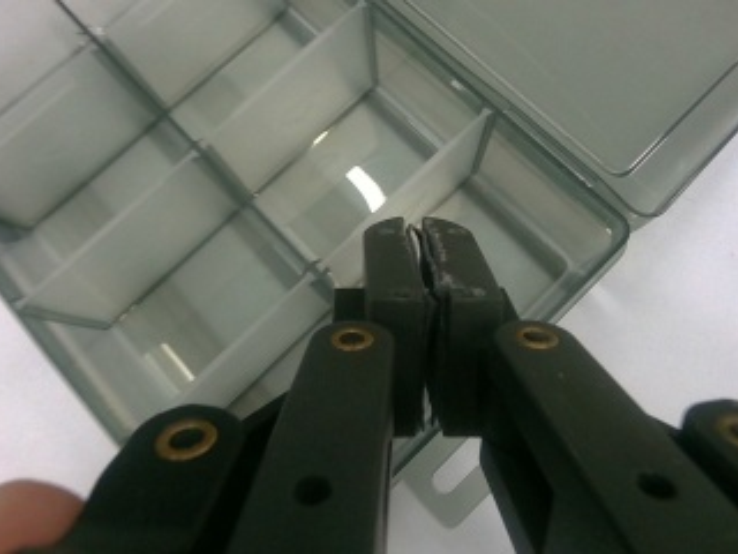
- If I'm looking through this camera, how far away is the spot at pixel (x=665, y=135)?
- It's about 16.9 centimeters away.
- How far off is the spot at pixel (x=614, y=305) from whoever took this picture?
- Roughly 16.0 centimeters from the viewpoint.
- Depth reading at the spot at pixel (x=699, y=70)?
- 17.1 centimeters from the camera.
- So how far is the spot at pixel (x=706, y=275) from the spot at pixel (x=665, y=135)?
- Around 5.0 centimeters.
- From the camera's point of view, is the spot at pixel (x=370, y=368) more than 4.8 centimeters away? (yes/no)
- yes
- Estimate, in the real 3D scene, the distance from the spot at pixel (x=287, y=407) to the spot at pixel (x=699, y=70).
- I get 18.7 centimeters.
- Measured from the camera, is the spot at pixel (x=287, y=407) farther than the spot at pixel (x=706, y=275)? (yes/no)
- no
- Give me the depth of the spot at pixel (x=241, y=199).
- Roughly 17.0 centimeters.
